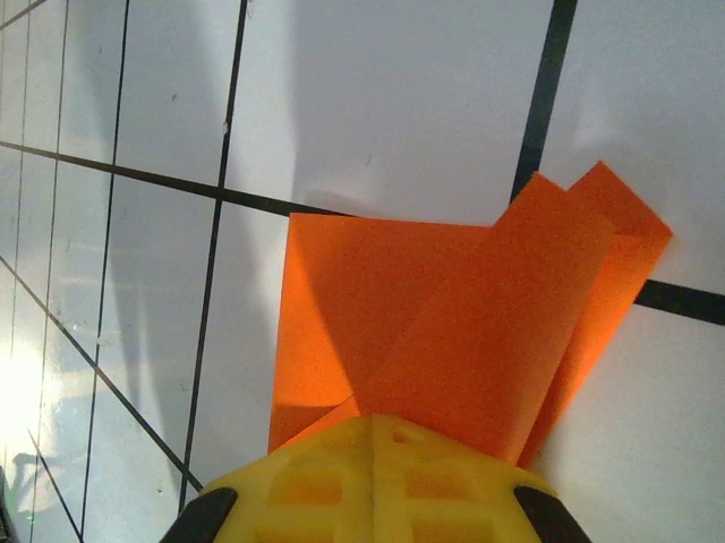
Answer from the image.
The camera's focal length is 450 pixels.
in the picture how much farther away point 384,98 is than point 605,353 -> 0.030 m
The paper at 453,318 — depth? -> 0.080 m
Which has the larger depth value, point 693,119 or point 158,125? -> point 158,125
